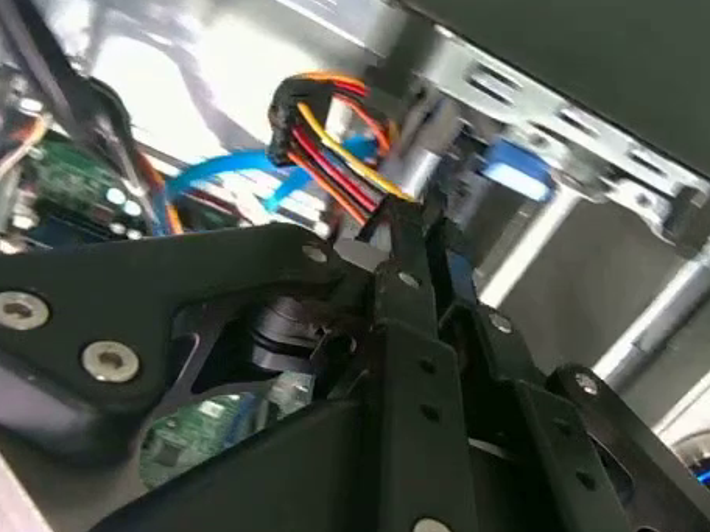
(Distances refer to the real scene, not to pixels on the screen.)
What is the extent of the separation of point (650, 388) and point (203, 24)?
25.0 centimetres

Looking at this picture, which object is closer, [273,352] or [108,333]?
[108,333]

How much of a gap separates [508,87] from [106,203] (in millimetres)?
245

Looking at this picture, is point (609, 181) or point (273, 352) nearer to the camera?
point (273, 352)

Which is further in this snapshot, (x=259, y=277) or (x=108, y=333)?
(x=259, y=277)

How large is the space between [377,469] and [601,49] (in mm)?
109

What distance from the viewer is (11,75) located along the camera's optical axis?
0.229 metres

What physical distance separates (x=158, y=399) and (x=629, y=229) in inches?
8.02

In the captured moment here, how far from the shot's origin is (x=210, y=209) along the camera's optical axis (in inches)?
11.29

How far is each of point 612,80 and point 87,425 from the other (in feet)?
0.417

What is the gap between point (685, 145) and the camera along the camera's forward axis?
0.145 metres

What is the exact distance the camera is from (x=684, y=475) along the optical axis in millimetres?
99

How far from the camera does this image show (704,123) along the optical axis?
0.467ft

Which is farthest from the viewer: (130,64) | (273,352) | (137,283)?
(130,64)

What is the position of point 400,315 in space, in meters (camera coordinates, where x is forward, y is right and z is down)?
(0.105, 0.008, 0.008)

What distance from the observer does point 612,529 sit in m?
0.076

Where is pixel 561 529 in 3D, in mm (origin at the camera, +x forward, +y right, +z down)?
(74, 25, 33)

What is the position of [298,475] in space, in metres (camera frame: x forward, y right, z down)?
(0.072, -0.007, 0.025)

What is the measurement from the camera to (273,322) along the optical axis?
4.18 inches

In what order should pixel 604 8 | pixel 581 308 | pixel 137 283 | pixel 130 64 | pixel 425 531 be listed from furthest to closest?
pixel 130 64 > pixel 581 308 > pixel 604 8 > pixel 137 283 > pixel 425 531

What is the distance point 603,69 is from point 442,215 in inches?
2.00

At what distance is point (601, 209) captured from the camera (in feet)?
0.845

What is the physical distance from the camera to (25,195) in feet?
1.060
